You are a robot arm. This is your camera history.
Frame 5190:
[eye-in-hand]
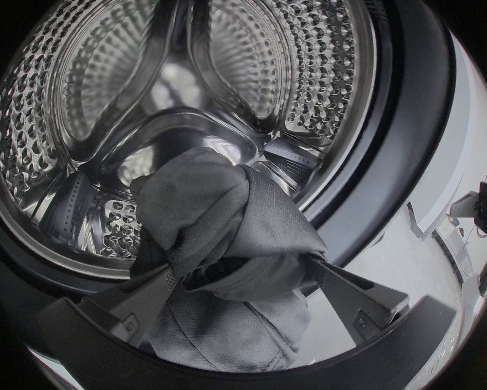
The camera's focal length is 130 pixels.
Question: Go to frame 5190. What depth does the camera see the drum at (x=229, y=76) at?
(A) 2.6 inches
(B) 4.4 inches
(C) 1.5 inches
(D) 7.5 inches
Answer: (D)

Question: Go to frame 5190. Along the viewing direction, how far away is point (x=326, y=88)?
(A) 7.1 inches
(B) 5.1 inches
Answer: (A)

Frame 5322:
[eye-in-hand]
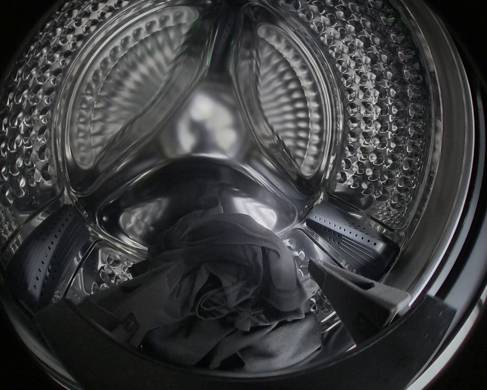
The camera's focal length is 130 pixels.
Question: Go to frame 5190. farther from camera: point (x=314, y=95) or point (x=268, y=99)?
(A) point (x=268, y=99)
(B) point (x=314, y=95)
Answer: (A)

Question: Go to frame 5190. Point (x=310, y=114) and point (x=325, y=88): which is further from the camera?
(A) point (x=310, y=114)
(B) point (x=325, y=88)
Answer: (A)

